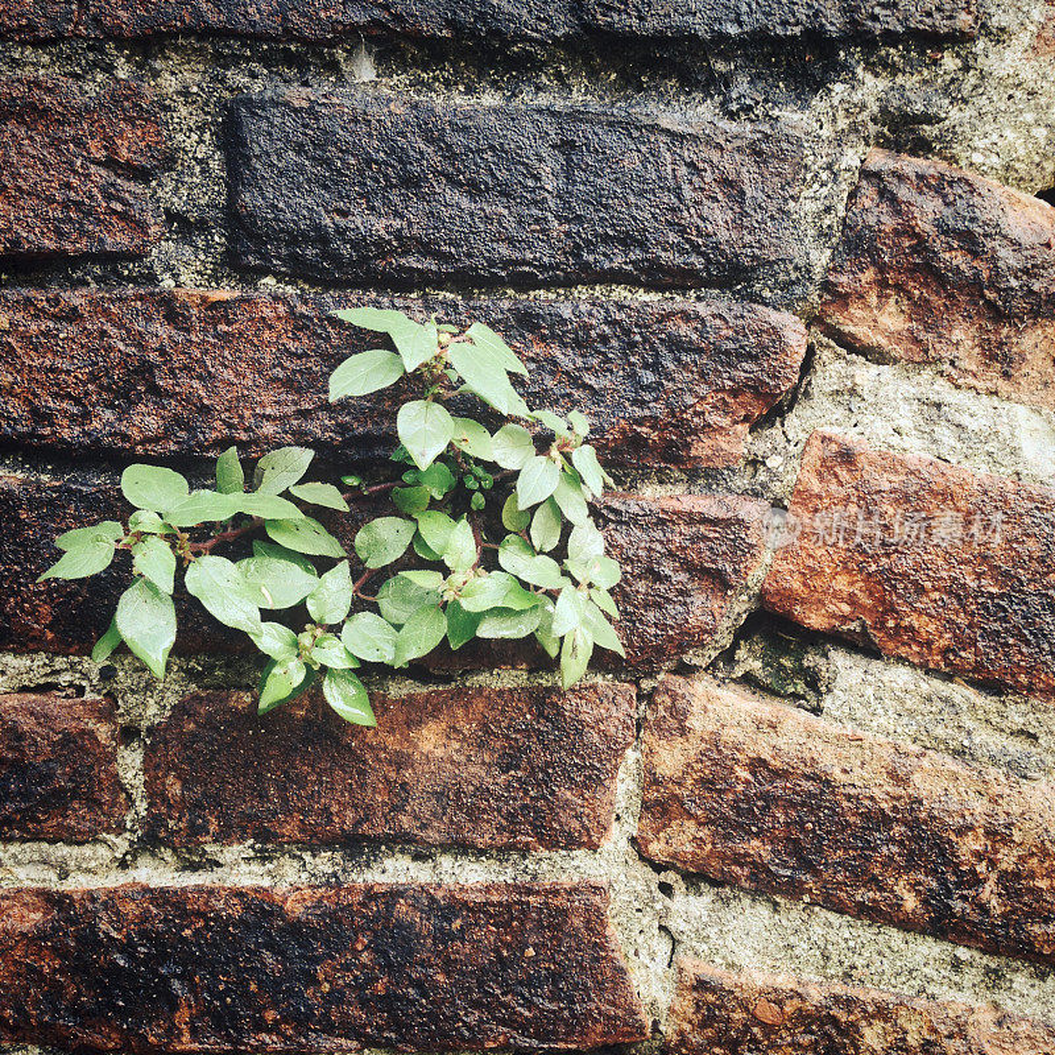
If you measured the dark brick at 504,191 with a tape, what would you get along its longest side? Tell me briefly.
Along its longest axis, the dark brick at 504,191 measures 219 millimeters.
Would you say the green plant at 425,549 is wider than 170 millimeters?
Yes.
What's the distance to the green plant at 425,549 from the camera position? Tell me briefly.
Seen from the camera, the green plant at 425,549 lies at a depth of 417 millimeters.
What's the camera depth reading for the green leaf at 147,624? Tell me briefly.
The distance from the camera to the green leaf at 147,624 is 381 millimeters.
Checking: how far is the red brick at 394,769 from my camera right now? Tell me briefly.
The red brick at 394,769 appears at a camera distance of 435 millimeters.
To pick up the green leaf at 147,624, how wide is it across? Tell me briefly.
The true width of the green leaf at 147,624 is 20 millimeters.
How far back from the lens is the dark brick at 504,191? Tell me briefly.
In camera coordinates, the dark brick at 504,191 has a depth of 423 millimeters.
